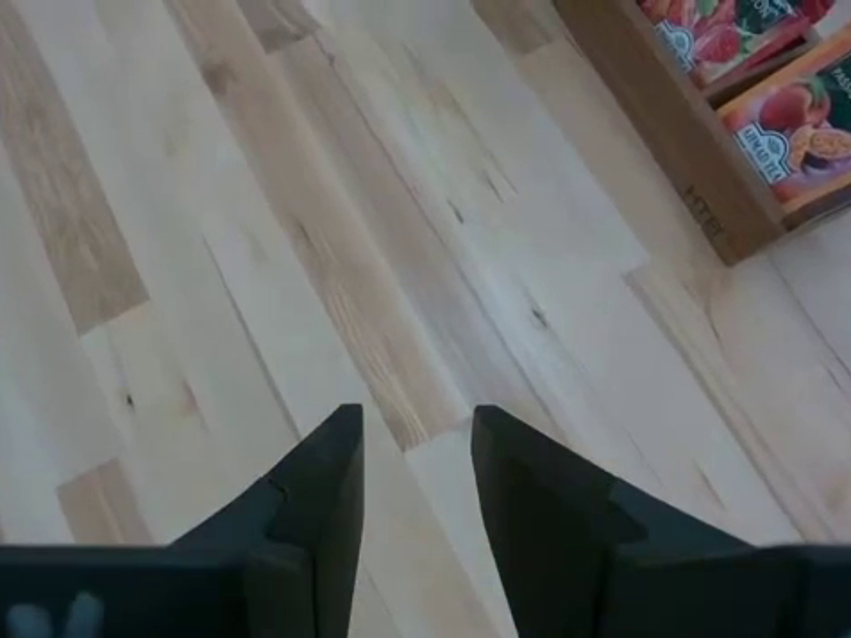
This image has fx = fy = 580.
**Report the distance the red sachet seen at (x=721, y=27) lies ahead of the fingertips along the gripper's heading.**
~9.4 inches

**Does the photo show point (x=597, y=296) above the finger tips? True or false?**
true

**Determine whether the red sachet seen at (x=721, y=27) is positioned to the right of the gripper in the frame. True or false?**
true

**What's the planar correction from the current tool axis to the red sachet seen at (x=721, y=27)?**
right: 6.8 inches / up: 3.8 inches

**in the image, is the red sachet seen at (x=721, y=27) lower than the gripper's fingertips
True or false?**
false

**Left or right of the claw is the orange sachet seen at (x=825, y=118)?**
right

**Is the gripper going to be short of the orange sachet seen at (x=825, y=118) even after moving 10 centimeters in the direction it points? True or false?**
true

